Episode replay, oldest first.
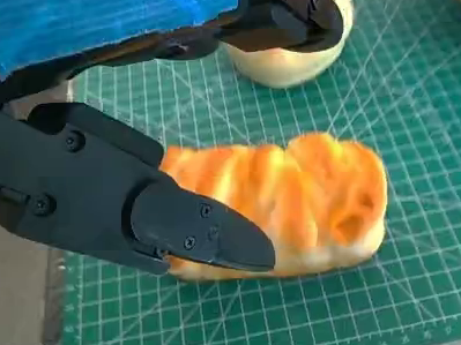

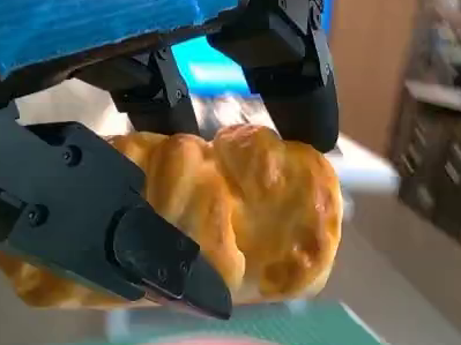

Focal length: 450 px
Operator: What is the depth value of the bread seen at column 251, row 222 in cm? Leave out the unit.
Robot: 14.5
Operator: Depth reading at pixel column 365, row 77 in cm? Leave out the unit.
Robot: 370.0
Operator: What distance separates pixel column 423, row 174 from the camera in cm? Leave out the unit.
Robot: 324.0
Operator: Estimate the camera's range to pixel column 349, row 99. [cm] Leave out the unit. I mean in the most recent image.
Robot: 381.5
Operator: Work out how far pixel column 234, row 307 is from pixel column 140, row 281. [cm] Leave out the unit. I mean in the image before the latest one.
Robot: 4.9
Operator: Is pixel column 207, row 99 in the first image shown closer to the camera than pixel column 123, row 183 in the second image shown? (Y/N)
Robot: N
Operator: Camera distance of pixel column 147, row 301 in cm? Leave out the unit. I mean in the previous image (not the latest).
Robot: 22.3
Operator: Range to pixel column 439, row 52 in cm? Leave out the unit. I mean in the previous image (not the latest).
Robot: 27.2
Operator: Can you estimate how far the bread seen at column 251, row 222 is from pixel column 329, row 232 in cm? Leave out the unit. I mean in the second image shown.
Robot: 2.5
